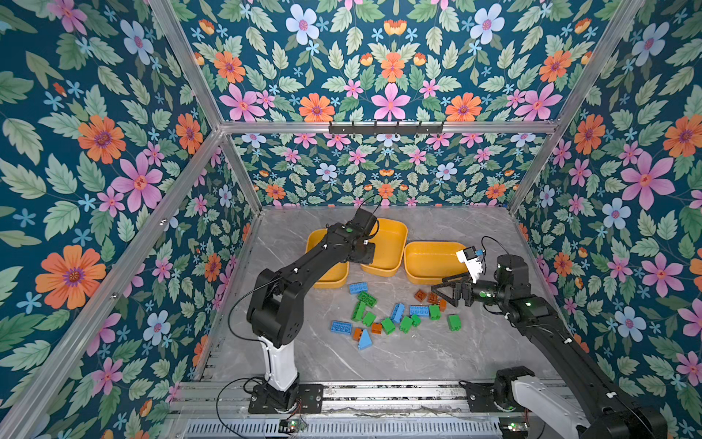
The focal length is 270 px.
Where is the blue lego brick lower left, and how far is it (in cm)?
(346, 329), 86.3 cm
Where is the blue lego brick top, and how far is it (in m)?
(356, 288), 0.956 m
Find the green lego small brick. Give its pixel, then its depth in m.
(406, 322), 0.869 m
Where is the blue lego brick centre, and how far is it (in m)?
(397, 312), 0.879 m
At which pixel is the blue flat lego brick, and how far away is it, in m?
(419, 310), 0.898 m
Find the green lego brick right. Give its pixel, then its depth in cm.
(455, 322), 89.1 cm
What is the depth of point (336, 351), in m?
0.840
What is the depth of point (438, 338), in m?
0.863
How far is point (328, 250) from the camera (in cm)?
58.9
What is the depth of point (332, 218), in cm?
118.7
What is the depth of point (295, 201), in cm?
123.3
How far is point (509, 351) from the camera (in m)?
0.836
